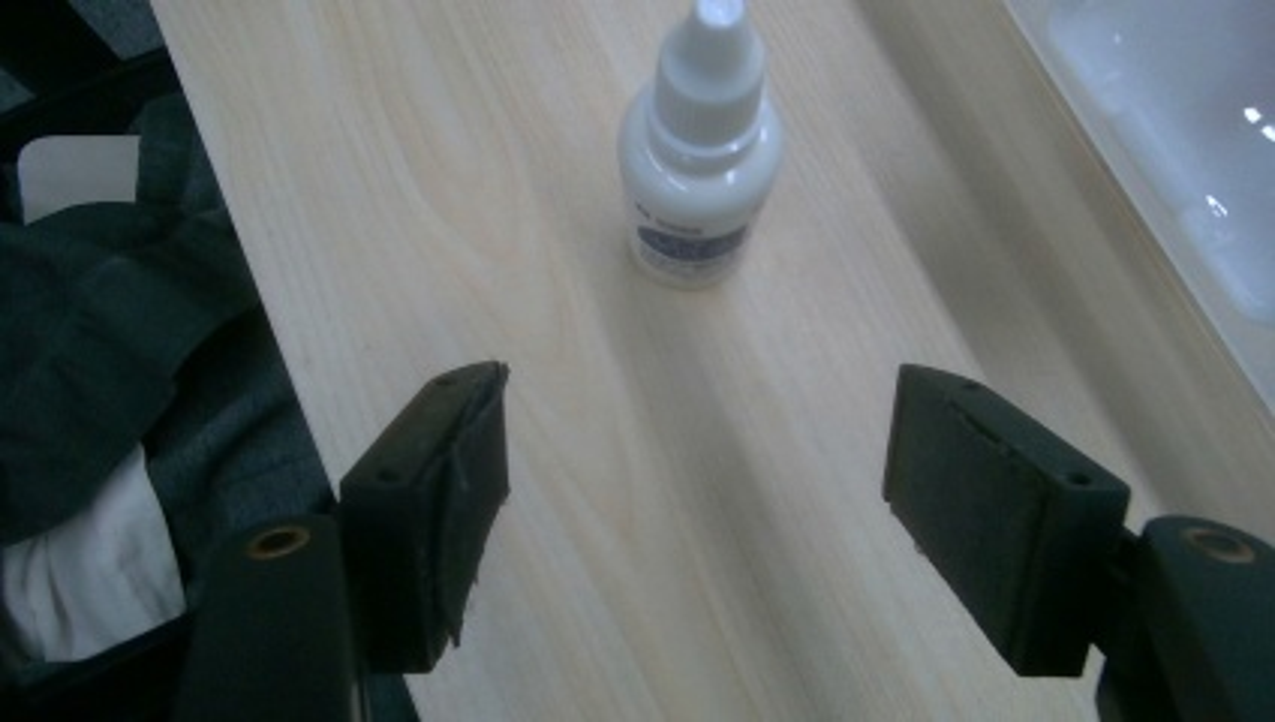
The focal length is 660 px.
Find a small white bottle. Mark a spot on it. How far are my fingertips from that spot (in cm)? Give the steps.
Where the fingertips would meet: at (688, 398), depth ~ 11.2 cm
Small white bottle: at (702, 130), depth ~ 10.4 cm
Ahead = object depth - fingertip depth = 10.4 - 11.2 = -0.8 cm
Right of the fingertips ~ 0.2 cm
Down from the fingertips ~ -4.3 cm
Straight-line distance = sqrt(ahead**2 + right**2 + down**2) = sqrt((-0.8)**2 + 0.2**2 + (-4.3)**2) = 4.4 cm
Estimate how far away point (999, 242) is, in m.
0.17
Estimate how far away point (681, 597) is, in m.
0.15
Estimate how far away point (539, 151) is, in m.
0.17
